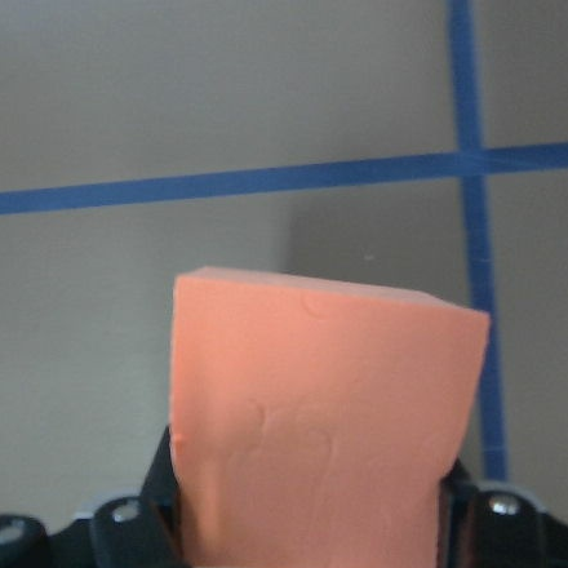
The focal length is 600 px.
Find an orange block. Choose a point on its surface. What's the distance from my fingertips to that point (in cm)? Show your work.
Where the fingertips would meet: pixel (300, 454), depth ≈ 15.9 cm
Orange block: pixel (322, 394), depth ≈ 13.6 cm
Ahead = object depth - fingertip depth = 13.6 - 15.9 = -2.3 cm
Right of the fingertips ≈ 0.3 cm
Down from the fingertips ≈ -1.9 cm
Straight-line distance = √(ahead² + right² + down²) = √((-2.3)² + 0.3² + (-1.9)²) = 3.0 cm
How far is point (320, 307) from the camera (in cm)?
13.2
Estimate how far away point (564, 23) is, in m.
0.24
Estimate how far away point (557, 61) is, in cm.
24.0
